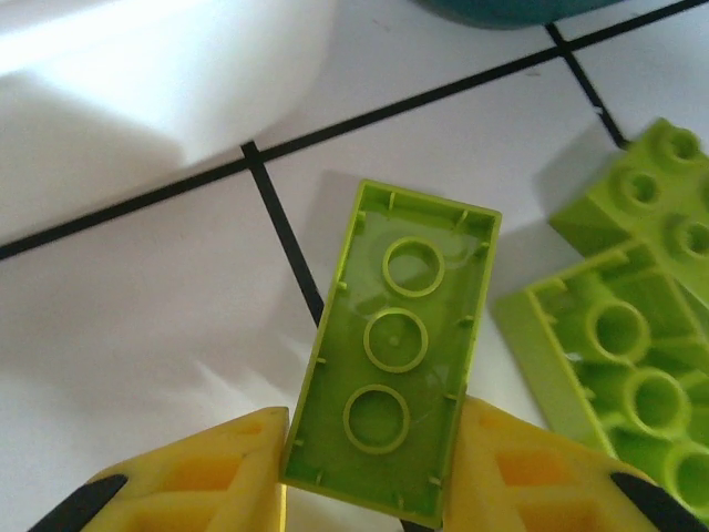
### How far is the green brick near [399, 344] from me, looking through this camera?
About 90 millimetres

### What depth would a depth sensor at the camera report for point [638, 113]?
About 129 millimetres

### What's the depth of point [363, 500] in this frame?
About 78 millimetres

### If I'm looking through this camera, how far away is point [317, 69]?
About 111 millimetres

